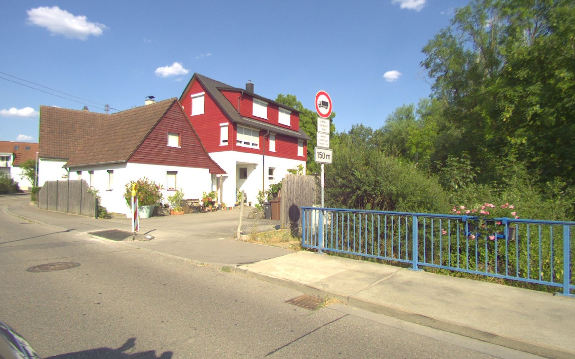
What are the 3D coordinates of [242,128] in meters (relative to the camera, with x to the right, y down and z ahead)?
(-3.47, -3.83, 24.91)

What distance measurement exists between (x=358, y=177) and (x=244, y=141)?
61.5 ft

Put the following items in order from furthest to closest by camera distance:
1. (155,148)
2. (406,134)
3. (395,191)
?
1. (406,134)
2. (155,148)
3. (395,191)

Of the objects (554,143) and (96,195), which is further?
(96,195)

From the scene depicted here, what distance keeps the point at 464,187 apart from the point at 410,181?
2.89 metres

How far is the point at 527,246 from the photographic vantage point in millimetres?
7188

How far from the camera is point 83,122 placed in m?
36.3

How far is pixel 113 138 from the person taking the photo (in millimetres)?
21005

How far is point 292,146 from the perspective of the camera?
30745 mm

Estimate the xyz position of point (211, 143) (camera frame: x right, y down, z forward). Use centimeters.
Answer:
(-595, -270, 2526)

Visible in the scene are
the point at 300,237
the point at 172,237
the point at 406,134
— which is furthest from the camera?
the point at 406,134

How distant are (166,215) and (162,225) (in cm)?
368

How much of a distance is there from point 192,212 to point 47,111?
86.8 feet

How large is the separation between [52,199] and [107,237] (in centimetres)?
1224

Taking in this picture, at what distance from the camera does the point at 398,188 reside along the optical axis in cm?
728

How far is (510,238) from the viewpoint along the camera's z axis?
4992mm

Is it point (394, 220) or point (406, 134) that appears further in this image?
point (406, 134)

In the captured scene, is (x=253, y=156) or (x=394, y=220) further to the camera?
(x=253, y=156)

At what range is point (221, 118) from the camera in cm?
2469

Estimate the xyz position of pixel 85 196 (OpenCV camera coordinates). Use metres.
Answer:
(-10.34, 0.84, 16.45)

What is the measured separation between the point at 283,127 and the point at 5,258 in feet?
80.3

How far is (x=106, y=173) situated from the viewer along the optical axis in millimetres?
18922

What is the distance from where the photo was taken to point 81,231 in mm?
12088
